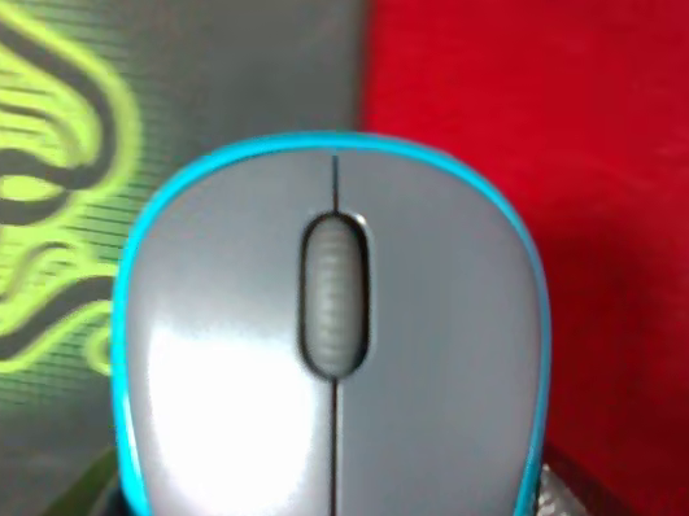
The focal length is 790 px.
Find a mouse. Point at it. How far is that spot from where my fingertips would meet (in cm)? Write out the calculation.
Where the fingertips would meet: pixel (313, 498), depth ≈ 12.0 cm
Mouse: pixel (330, 342), depth ≈ 10.0 cm
Ahead = object depth - fingertip depth = 10.0 - 12.0 = -2.0 cm
Right of the fingertips ≈ 0.2 cm
Down from the fingertips ≈ -2.5 cm
Distance = sqrt(ahead^2 + right^2 + down^2) = sqrt((-2.0)^2 + 0.2^2 + (-2.5)^2) = 3.2 cm
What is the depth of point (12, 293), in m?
0.224
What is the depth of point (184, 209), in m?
0.103
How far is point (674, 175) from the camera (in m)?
0.191
